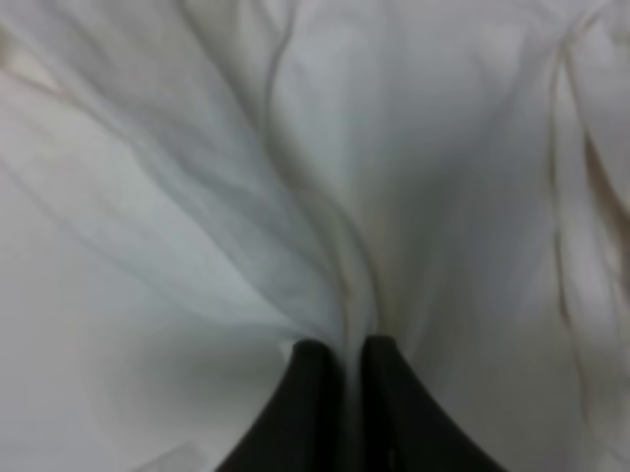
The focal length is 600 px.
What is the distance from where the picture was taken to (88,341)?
0.150m

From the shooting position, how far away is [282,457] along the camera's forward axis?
0.081 metres

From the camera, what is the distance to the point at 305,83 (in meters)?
0.166

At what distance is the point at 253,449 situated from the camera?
83mm

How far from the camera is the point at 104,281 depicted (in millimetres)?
152

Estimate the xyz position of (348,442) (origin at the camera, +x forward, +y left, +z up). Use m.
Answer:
(0.117, -0.006, -0.040)

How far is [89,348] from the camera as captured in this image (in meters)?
0.150

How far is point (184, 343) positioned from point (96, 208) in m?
0.040

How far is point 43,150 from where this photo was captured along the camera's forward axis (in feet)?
0.478

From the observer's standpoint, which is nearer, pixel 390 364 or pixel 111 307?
pixel 390 364

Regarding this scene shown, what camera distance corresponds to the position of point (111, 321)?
0.152 m

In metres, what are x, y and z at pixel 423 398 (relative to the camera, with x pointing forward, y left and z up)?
(0.096, -0.017, -0.026)

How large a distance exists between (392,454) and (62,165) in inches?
4.07

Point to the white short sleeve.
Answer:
(325, 177)

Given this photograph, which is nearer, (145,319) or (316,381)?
(316,381)

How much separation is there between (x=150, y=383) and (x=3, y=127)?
0.072 metres

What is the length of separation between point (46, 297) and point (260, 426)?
0.083m

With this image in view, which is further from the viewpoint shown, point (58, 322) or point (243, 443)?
point (58, 322)
